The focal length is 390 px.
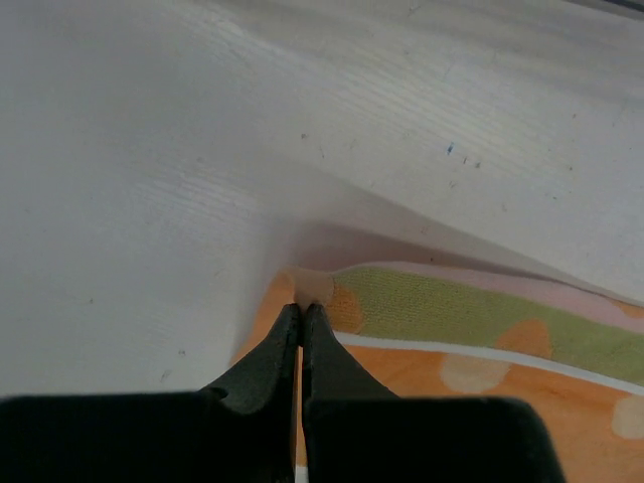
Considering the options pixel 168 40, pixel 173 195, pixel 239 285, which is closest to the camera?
pixel 168 40

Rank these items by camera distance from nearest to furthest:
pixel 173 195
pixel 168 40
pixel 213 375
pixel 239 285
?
pixel 168 40 → pixel 173 195 → pixel 239 285 → pixel 213 375

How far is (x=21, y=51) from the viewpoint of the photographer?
184 mm

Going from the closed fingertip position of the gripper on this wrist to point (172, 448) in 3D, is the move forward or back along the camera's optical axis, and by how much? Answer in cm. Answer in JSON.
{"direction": "back", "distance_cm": 11.7}

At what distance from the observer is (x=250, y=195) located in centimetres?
21.3

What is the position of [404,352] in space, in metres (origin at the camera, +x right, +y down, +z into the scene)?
(0.045, 0.064, 0.234)

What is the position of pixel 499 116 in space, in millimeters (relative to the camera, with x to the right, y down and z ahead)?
(89, -67, 203)

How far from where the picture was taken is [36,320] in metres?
0.234

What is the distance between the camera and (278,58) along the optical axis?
189 mm

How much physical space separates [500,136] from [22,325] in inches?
11.73

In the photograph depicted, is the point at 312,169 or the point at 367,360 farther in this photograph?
the point at 367,360

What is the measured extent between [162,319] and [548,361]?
24.4 centimetres

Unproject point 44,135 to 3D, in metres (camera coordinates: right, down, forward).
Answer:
(-0.144, -0.056, 0.197)

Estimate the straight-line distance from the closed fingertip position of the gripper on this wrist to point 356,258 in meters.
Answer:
0.085

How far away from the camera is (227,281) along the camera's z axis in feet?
0.755

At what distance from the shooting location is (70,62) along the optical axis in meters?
0.186

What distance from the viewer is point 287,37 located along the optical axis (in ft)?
0.611

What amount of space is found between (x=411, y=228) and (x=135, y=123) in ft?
0.512

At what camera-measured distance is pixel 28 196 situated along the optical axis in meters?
0.208

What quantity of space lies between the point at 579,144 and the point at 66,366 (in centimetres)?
33.2

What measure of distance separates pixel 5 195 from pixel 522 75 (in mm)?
278

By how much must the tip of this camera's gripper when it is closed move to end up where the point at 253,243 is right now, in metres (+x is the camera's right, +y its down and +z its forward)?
(-0.035, -0.025, 0.074)

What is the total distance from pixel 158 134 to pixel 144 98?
0.018 m

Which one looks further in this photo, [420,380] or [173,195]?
[420,380]

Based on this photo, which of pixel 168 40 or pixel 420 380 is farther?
pixel 420 380

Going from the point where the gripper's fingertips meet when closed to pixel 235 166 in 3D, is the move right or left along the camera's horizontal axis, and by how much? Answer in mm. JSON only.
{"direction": "left", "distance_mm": 41}

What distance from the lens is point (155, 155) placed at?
20.3cm
